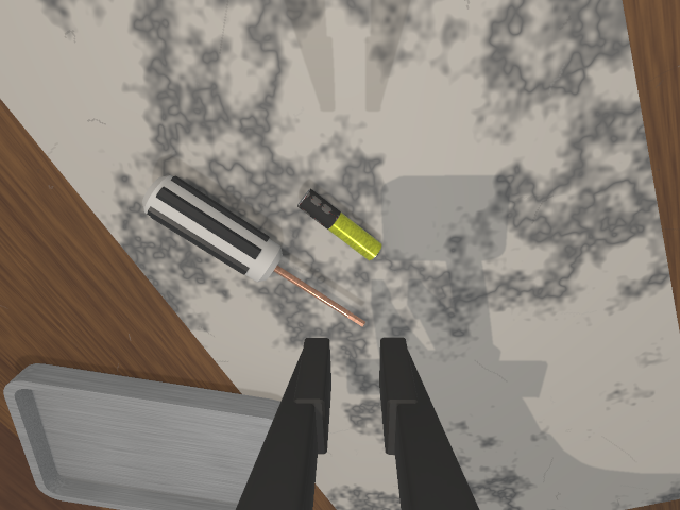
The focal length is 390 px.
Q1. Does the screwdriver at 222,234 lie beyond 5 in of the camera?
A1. Yes

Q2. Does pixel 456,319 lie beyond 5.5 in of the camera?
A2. Yes

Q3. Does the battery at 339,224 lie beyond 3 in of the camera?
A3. Yes

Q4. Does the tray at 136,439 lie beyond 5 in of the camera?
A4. Yes

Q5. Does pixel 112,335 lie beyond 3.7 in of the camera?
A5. Yes

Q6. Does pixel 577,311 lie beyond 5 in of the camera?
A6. Yes

